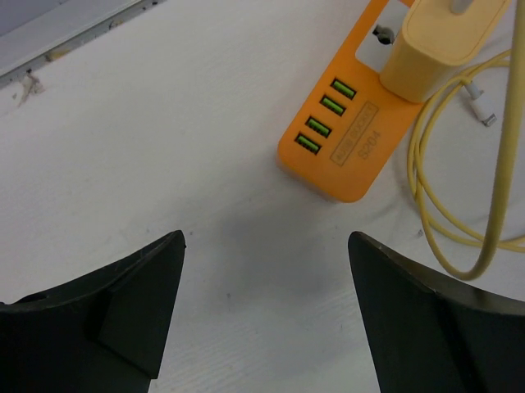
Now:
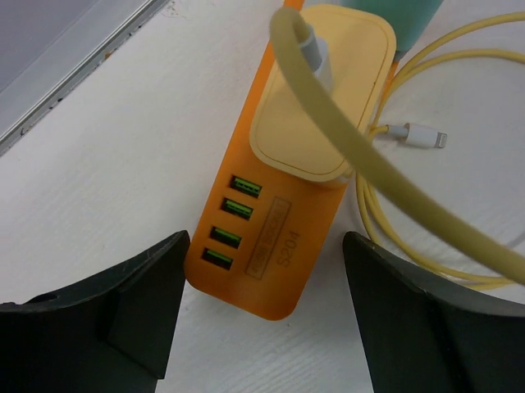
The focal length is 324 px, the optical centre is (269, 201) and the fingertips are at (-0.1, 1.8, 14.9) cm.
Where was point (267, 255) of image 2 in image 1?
[351, 147]
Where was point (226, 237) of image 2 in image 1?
[319, 128]
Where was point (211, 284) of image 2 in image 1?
[299, 164]
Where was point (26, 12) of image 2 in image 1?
out of view
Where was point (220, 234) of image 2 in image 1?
[314, 124]
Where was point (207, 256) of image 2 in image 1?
[299, 140]
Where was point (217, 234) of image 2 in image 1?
[312, 124]
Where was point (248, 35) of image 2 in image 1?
out of view
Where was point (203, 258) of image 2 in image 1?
[295, 141]
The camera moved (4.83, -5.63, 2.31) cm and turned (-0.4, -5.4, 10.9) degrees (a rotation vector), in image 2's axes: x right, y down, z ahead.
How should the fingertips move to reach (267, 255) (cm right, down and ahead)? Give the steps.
Match in image 1: (351, 147)
Lens distortion: small
Without the rotation = (351, 147) rotated by (0.4, 5.4, -10.9) degrees = (372, 125)
Disparity in y = 125 - 255 = -130 px
Pixels from centre = 125 - 201 = -76 px
Depth = (focal length × move down - pixels from centre × move ahead) / disparity = (324 × (-5.63) - (-76) × 2.31) / (-130) = (-1824.12 - (-175.56)) / (-130) = -1648.56 / (-130) = 12.7 cm
Right of the camera = (x - centre x) × depth / focal length = (267 - 269) × 12.7 / 324 = -0.1 cm
Down from the camera = (y - centre y) × depth / focal length = (255 - 201) × 12.7 / 324 = 2.1 cm
Offset = (right, down, depth) - fingertips = (-0.1, 2.1, 12.7) - (-0.1, 1.8, 14.9) = (0.0, 0.3, -2.2) cm
Between the fingers? maybe
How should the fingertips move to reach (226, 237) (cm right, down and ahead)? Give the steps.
Match in image 1: (319, 128)
Lens distortion: small
Without the rotation = (319, 128) rotated by (0.4, 5.4, -10.9) degrees = (335, 113)
Disparity in y = 113 - 237 = -124 px
Pixels from centre = 113 - 201 = -88 px
Depth = (focal length × move down - pixels from centre × move ahead) / disparity = (324 × (-5.63) - (-88) × 2.31) / (-124) = (-1824.12 - (-203.28)) / (-124) = -1620.84 / (-124) = 13.1 cm
Right of the camera = (x - centre x) × depth / focal length = (226 - 269) × 13.1 / 324 = -1.7 cm
Down from the camera = (y - centre y) × depth / focal length = (237 - 201) × 13.1 / 324 = 1.5 cm
Offset = (right, down, depth) - fingertips = (-1.7, 1.5, 13.1) - (-0.1, 1.8, 14.9) = (-1.6, -0.3, -1.8) cm
Between the fingers? maybe
